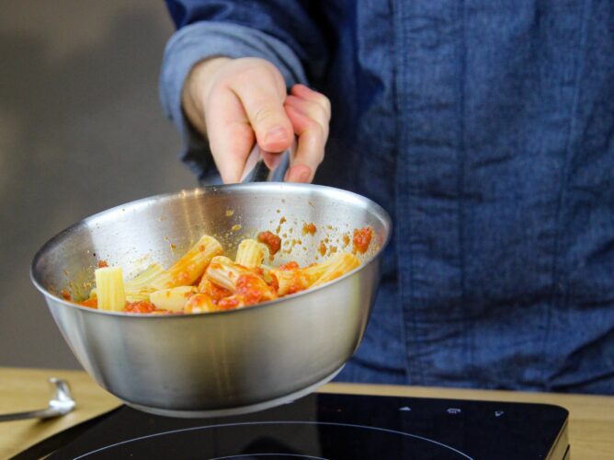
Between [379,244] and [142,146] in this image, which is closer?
[379,244]

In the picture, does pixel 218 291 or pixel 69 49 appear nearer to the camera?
pixel 218 291

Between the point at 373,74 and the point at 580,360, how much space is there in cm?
37

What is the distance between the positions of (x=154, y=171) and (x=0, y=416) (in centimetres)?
110

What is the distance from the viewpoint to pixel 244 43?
90cm

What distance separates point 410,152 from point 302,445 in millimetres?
363

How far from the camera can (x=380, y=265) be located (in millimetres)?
541

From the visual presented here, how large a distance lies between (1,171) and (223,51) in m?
1.16

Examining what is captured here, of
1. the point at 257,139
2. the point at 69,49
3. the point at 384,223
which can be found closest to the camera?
the point at 384,223

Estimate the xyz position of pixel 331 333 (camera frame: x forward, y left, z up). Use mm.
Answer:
(505, -14, -59)

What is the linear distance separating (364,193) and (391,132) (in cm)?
8

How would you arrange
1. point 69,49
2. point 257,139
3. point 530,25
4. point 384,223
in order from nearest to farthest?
point 384,223 < point 257,139 < point 530,25 < point 69,49

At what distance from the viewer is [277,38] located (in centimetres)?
95

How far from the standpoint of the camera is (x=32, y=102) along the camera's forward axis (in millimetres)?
1849

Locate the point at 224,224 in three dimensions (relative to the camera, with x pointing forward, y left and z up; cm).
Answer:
(67, 6, 0)

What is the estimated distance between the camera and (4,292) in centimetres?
190

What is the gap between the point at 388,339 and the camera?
0.99 meters

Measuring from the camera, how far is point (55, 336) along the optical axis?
192 centimetres

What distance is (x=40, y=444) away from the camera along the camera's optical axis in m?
0.73

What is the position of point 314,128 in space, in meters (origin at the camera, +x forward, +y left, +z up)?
(0.72, -0.01, 0.08)

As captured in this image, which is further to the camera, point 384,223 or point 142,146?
point 142,146

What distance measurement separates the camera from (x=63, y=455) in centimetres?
68

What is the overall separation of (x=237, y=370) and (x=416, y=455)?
0.21 meters
